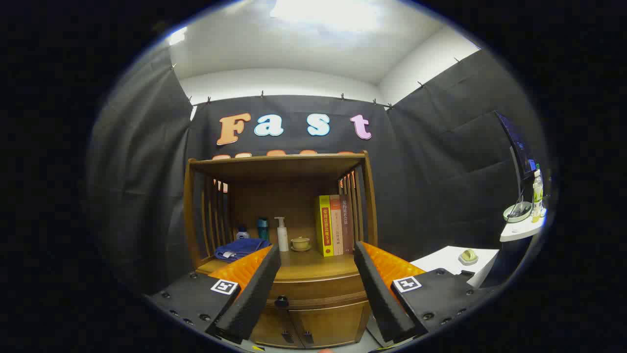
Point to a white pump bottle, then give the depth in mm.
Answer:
(282,235), 787 mm

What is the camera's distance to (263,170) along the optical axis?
23.36 inches

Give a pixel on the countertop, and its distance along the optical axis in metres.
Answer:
(318, 267), 0.542 metres

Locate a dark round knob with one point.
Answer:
(281, 301)

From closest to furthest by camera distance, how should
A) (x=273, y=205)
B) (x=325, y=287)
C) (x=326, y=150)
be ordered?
(x=325, y=287) → (x=273, y=205) → (x=326, y=150)

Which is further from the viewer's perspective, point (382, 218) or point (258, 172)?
point (382, 218)

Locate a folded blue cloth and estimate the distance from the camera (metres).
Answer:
(240, 248), 0.572 metres

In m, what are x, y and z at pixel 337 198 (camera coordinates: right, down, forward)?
(0.086, 0.080, 0.725)

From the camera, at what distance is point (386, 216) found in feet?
3.91

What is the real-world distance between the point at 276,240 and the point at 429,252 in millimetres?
1344

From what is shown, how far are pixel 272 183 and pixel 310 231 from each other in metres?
0.38

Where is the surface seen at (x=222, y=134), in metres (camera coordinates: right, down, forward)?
(-0.751, -0.431, 1.034)

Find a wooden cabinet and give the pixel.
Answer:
(313,318)

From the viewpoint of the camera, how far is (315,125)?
122.9cm

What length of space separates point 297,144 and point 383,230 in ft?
3.37

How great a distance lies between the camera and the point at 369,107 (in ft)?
4.57

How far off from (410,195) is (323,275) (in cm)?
116.7

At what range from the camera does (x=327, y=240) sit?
27.27 inches

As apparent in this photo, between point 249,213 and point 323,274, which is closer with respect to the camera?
point 323,274

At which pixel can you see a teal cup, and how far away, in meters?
[263,228], 0.784 meters

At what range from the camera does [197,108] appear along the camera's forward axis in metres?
0.95

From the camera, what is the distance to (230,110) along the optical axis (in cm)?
107.5

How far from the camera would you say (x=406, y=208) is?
4.097ft
